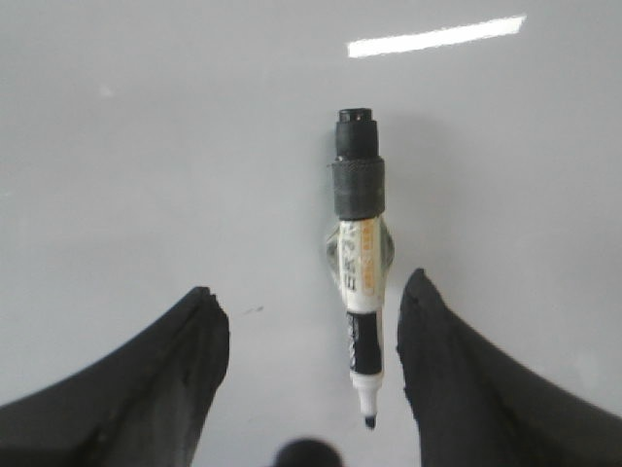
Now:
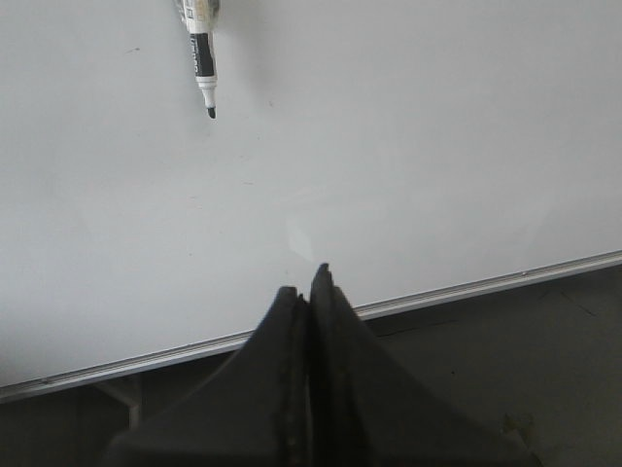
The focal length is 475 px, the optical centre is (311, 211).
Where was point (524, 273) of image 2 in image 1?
out of view
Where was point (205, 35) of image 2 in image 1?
[373, 315]
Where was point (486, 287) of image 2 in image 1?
out of view
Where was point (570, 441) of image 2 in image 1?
out of view
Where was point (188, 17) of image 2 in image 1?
[346, 284]
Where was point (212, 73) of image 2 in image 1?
[378, 369]
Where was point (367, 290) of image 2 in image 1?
out of view
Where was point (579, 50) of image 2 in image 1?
out of view
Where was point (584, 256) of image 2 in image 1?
out of view
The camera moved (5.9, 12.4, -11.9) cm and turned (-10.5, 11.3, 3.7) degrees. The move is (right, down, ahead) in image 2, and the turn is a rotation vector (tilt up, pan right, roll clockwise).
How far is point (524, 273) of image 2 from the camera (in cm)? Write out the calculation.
Match in image 1: out of view, so can't triangulate
Estimated depth ≈ 50.2 cm
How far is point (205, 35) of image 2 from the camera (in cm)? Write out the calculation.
Match in image 1: (373, 315)
Lens distortion: small
With the camera's turn undone = (373, 315) rotated by (10.5, -11.3, -3.7) degrees = (282, 225)
Parallax in y = 225 - 35 = 190 px
Pixels from centre = 225 - 211 = 14 px
Depth = (focal length · move down - pixels from centre · move ahead) / parallax = (475 · 12.4 - 14 · (-11.9)) / 190 = (5890 - (-166.6)) / 190 = 6056.6 / 190 = 31.9 cm
